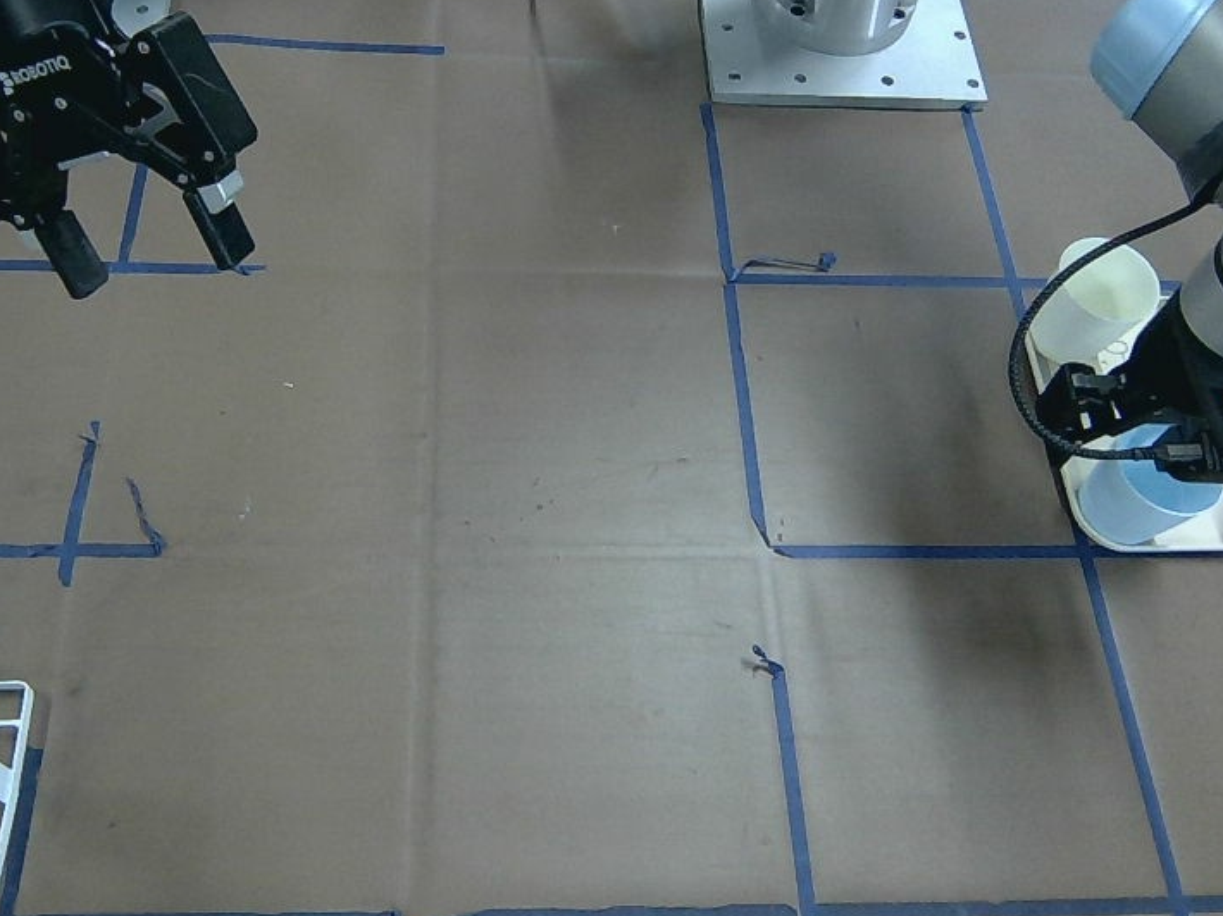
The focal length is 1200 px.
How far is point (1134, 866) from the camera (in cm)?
76.8
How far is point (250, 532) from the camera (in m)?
0.855
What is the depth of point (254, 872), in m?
0.742
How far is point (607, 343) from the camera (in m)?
0.946
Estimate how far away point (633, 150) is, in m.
1.047
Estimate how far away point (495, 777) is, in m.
0.775
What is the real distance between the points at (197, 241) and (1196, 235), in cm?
84.5
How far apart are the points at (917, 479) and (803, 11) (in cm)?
45.2
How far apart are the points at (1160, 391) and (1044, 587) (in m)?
0.200
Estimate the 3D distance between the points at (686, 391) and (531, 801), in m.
0.328
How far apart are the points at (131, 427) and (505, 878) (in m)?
0.419
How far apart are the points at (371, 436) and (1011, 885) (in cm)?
52.6
